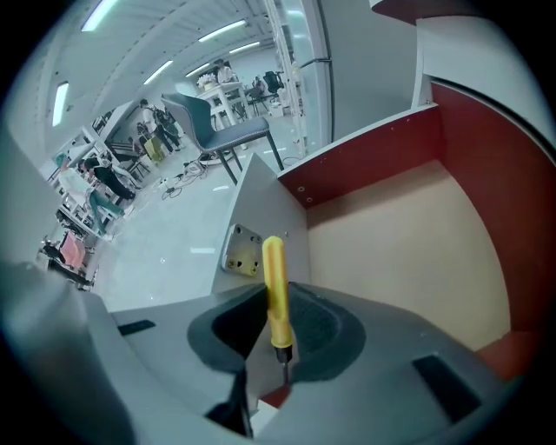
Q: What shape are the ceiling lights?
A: The ceiling lights are long, narrow strips.
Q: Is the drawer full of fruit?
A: No, it is not.
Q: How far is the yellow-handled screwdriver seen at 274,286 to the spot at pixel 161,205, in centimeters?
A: about 189.2cm
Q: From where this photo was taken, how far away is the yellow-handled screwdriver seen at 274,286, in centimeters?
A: about 10.2cm
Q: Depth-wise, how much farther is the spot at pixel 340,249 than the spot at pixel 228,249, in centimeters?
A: about 9.0cm
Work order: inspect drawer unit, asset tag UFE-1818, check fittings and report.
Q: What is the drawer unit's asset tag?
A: The drawer unit's asset tag is UFE-1818.
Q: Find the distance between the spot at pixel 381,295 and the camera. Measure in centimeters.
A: about 12.5cm
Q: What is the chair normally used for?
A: Sitting on
